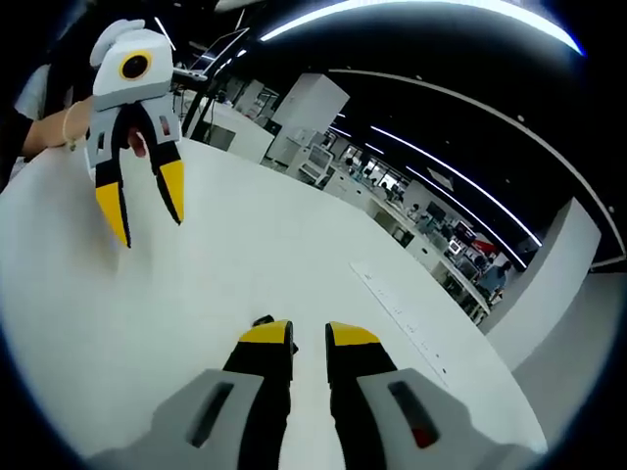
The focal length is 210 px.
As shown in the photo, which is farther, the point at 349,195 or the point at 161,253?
the point at 349,195

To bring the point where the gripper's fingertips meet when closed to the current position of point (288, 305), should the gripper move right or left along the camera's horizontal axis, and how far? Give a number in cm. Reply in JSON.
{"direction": "left", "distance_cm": 3.6}

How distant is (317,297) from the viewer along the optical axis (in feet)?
0.811

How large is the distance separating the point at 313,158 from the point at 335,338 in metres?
3.586

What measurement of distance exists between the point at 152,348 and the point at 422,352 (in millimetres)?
343

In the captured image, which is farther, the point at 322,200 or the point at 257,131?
the point at 257,131

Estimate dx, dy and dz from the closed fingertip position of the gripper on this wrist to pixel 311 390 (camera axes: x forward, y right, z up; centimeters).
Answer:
(0.8, -1.2, -7.4)

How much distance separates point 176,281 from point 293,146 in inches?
185.50

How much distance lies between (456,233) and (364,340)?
196.42 inches

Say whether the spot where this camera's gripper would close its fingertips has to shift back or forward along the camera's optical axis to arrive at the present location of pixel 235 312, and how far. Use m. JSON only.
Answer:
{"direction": "forward", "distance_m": 0.034}

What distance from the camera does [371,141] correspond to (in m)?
4.955

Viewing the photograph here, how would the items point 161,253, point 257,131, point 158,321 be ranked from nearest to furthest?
point 158,321 → point 161,253 → point 257,131

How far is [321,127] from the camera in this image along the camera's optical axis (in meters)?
4.463

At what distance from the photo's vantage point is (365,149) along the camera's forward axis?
5.113m

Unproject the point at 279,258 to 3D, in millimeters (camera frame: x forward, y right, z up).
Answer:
(270, -43, -33)

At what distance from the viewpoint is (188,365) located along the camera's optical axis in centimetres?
10.0

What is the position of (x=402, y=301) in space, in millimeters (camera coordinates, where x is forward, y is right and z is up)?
(378, 183, -137)

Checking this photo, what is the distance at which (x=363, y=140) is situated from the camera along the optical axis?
5.013m

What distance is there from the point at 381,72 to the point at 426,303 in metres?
3.914

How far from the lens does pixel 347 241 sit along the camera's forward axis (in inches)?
19.17

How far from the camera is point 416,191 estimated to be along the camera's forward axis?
4.694 m

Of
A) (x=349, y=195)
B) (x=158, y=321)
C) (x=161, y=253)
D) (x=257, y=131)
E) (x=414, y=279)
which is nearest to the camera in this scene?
(x=158, y=321)

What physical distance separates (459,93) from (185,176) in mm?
3231

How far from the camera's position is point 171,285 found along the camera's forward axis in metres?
0.142

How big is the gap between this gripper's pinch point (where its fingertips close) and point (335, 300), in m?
0.140

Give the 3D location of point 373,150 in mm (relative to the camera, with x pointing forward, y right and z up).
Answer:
(5041, 1636, 2240)

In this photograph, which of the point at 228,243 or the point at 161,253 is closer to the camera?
the point at 161,253
